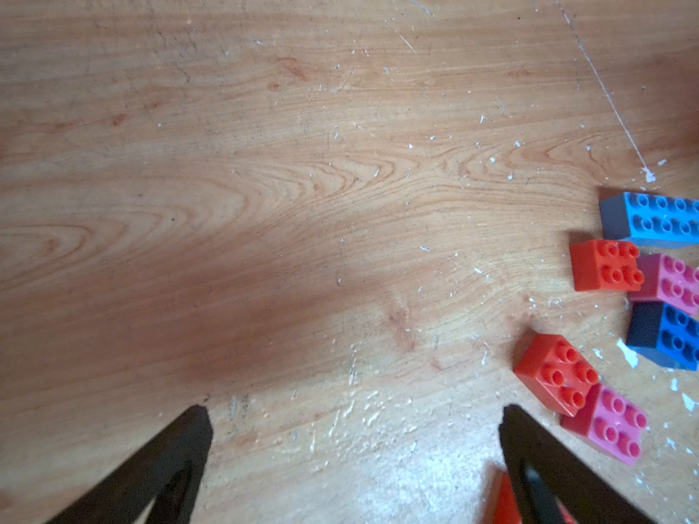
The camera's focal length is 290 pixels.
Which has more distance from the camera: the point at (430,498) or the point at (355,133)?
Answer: The point at (355,133) is the farther one.
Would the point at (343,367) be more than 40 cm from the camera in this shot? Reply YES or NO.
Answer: NO.
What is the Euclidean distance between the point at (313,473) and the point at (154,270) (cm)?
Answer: Estimated: 13.6 cm.
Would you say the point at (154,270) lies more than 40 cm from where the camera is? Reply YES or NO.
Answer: NO.
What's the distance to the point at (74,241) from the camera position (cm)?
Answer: It's roughly 16.2 cm from the lens.
